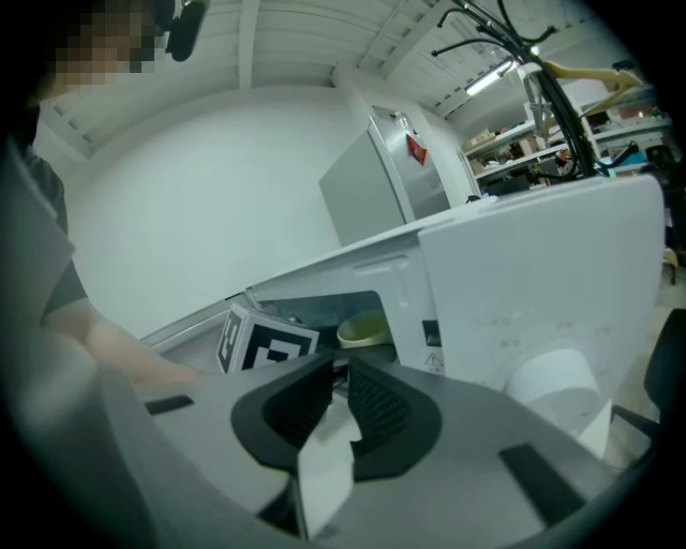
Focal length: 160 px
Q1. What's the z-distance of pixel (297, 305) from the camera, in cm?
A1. It's 36.5 cm away.

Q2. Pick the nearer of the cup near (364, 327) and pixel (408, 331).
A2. Looks like pixel (408, 331).

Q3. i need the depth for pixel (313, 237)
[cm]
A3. It's roughly 103.5 cm from the lens.

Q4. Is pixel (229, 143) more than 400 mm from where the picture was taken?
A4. yes

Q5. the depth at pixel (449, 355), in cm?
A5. Looks like 5.8 cm.

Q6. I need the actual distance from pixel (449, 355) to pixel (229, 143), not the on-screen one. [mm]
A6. Looks like 1453 mm.

